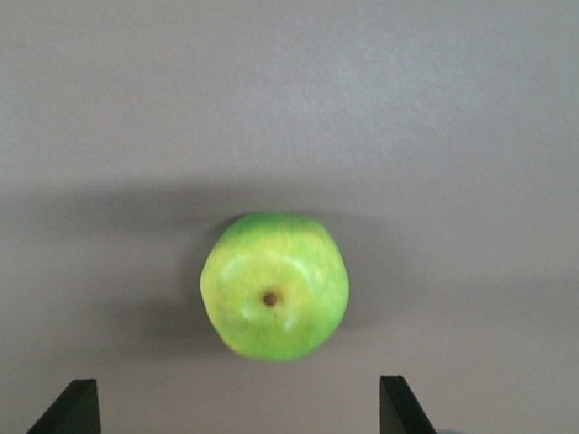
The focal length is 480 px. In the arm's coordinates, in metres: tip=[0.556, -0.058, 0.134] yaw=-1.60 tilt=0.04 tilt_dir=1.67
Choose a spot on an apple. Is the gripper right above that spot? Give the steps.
Apple: at (274, 285)
Spot straight below the gripper: (253, 317)
Offset right in the image: about 0.012 m
Offset up in the image: about 0.016 m
Image right, in the arm's axes = (cos(yaw), sin(yaw)) = (cos(-1.60), sin(-1.60)) = (-0.029, -1.000)
Image up, in the arm's axes = (-sin(yaw), cos(yaw)) = (1.000, -0.029)
Move = offset right * image right + offset up * image up = 0.012 * (-0.029, -1.000) + 0.016 * (1.000, -0.029) = (0.016, -0.012) m
Goal = tip + move = (0.556, -0.058) + (0.016, -0.012) = (0.572, -0.070) m
Distance to move = sqrt(0.016^2 + (-0.012)^2) = 0.02000 m
Lined up (within 0.02 m)? 0.02000 >= 0.02, so no
